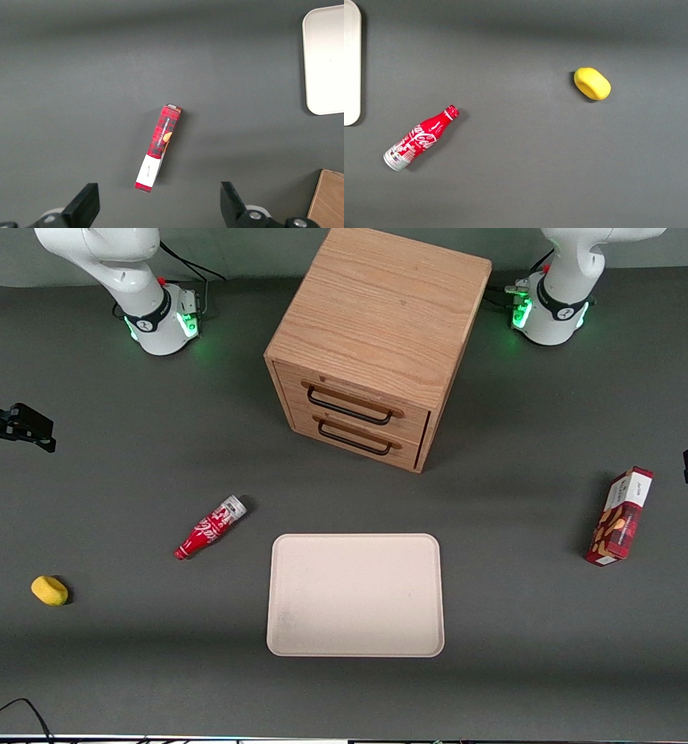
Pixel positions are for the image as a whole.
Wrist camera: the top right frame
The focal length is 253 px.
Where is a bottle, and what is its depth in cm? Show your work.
Position in the image: (420, 140)
Opposite edges: (388, 165), (457, 108)
Span in the image = sqrt((457 - 388)^2 + (165 - 108)^2) = 89 px
Physical span: about 19.4 cm
Depth = focal length * physical span / span in the image = 253 * 19.4 / 89 = 55.1 cm
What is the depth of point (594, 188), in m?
0.603
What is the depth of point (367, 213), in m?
0.595
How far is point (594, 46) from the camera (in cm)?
56.4
